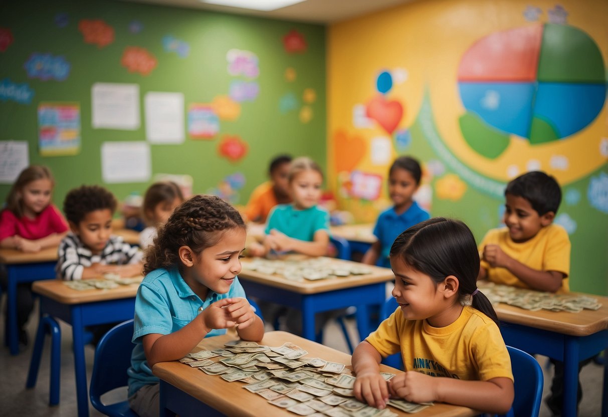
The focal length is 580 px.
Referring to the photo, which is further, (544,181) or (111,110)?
(111,110)

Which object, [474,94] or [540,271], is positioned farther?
[474,94]

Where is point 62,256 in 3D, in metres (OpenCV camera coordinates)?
(-1.16, 0.23, 2.79)

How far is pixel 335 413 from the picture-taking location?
118cm

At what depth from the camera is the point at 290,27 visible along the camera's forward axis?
5.86 metres

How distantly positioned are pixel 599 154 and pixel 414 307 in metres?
3.10

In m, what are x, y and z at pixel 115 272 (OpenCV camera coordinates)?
(-0.90, 0.30, 2.77)

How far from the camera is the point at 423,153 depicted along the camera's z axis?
510 cm

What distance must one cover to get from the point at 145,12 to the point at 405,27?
2293 mm

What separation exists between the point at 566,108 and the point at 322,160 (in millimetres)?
2728

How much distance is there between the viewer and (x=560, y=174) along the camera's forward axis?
413 cm

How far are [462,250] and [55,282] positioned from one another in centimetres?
197

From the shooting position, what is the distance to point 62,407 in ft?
9.09

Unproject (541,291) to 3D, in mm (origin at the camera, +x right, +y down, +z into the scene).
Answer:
(967, 340, 2375)

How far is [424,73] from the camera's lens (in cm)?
505

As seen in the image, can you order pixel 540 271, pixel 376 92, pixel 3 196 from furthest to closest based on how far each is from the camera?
pixel 376 92 → pixel 3 196 → pixel 540 271

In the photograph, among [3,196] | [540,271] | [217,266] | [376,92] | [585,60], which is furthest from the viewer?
[376,92]

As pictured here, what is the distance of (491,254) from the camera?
241 centimetres

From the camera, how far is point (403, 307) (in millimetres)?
1424

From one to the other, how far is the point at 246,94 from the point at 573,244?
10.6 ft

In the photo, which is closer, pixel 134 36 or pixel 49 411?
pixel 49 411

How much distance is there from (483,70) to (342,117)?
5.85 feet

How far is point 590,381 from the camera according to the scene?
3047mm
